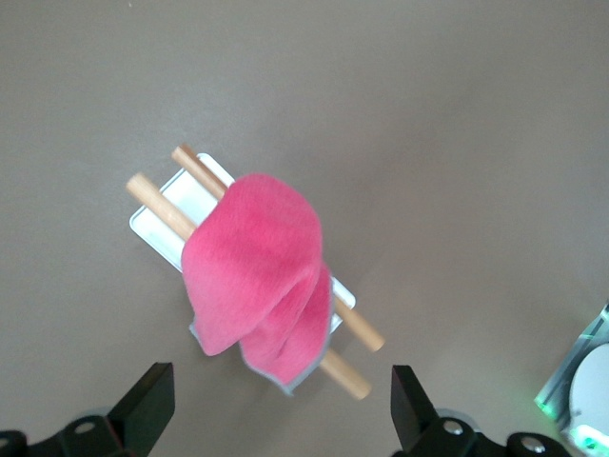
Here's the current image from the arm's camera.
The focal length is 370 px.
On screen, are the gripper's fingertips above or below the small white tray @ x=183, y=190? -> below
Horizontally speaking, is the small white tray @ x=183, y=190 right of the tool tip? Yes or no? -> no
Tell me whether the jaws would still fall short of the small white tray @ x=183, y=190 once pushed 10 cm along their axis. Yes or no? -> yes
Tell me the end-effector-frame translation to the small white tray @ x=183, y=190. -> left by 11.8 cm, up by 8.6 cm, forward by 22.2 cm
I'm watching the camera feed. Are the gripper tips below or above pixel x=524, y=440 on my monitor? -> above
